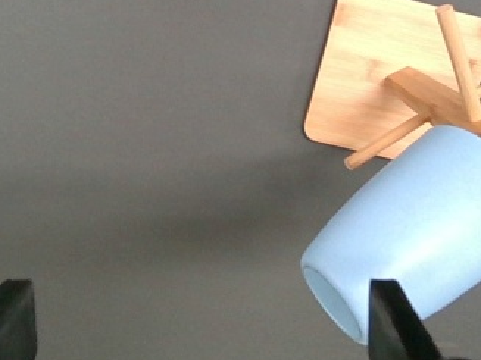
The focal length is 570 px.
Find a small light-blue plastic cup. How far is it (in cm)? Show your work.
Pixel: (447, 210)
Edge pixels: (371, 179), (463, 292)
Span in pixels = √((463 - 371)² + (292 - 179)²) = 146 px
True span ≈ 7.3 cm
Distance = focal length · true span / span in pixels = 570 · 7.3 / 146 = 28.5 cm
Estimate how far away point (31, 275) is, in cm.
63.7
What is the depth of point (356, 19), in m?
0.571
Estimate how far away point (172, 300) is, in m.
0.637
